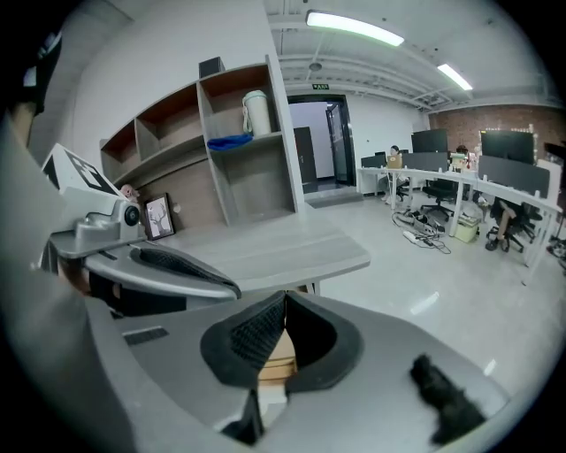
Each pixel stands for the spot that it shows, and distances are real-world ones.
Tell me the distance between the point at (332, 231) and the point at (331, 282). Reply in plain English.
A string stretched from the point at (332, 231) to the point at (331, 282) would measure 3.0 feet.

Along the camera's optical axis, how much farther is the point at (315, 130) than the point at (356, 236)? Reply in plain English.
The additional distance from the camera to the point at (315, 130), beyond the point at (356, 236), is 5.0 feet.

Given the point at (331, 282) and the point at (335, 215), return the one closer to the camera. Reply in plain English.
Of the point at (335, 215) and the point at (331, 282), the one nearer the lens is the point at (331, 282).

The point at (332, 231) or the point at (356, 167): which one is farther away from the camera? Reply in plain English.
Looking at the point at (332, 231) and the point at (356, 167), the one further back is the point at (356, 167).

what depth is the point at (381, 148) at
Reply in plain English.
The point at (381, 148) has a depth from the camera of 8.9 feet.

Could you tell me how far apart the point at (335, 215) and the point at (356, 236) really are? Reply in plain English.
The vector from the point at (335, 215) to the point at (356, 236) has a length of 2.9 feet.

